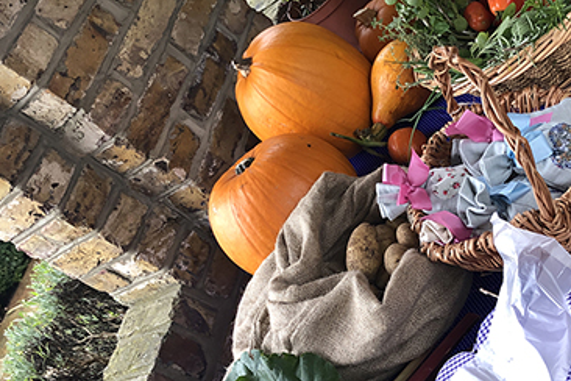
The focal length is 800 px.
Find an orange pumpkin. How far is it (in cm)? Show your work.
Location: (267, 194)
Endpoints: (220, 245), (319, 138)
Apparent span = √((319 − 220)² + (245 − 138)²) = 146 px
Actual span ≈ 21.8 cm
Distance = focal length × actual span / apparent span = 800 × 21.8 / 146 = 119.5 cm
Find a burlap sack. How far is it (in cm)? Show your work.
Location: (342, 295)
Endpoints: (261, 264), (445, 330)
Apparent span = √((445 − 261)² + (330 − 264)²) = 195 px
Actual span ≈ 22.8 cm
Distance = focal length × actual span / apparent span = 800 × 22.8 / 195 = 93.5 cm
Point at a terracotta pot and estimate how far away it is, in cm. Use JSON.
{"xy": [344, 7], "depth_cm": 140.4}
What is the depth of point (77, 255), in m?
1.271
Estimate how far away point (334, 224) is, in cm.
104.8
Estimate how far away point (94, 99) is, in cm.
121.5
